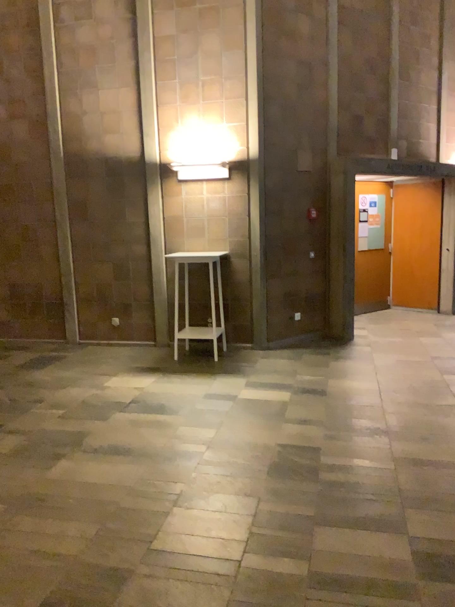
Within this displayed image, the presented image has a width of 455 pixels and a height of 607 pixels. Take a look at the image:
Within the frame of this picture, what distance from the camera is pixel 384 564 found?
7.34 ft

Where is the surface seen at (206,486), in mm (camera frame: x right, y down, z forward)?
(-118, 1099, 2928)

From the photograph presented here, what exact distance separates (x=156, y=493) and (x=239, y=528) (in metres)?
0.57

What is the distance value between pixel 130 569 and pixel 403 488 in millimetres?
1563

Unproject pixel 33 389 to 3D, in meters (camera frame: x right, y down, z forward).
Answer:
(-1.84, 0.87, 4.78)

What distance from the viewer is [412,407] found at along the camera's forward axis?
4.05m

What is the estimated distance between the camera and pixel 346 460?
3217mm

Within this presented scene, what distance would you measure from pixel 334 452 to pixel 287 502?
687 millimetres

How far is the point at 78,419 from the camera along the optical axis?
13.0ft

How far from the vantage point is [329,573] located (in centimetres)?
218

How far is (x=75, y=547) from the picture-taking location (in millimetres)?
2391

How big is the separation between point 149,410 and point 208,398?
0.54 m

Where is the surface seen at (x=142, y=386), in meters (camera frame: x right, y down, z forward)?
(-0.79, 0.84, 4.73)

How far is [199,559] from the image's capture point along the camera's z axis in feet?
7.52

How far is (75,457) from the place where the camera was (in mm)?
3316

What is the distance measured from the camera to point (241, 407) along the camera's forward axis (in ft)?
13.6
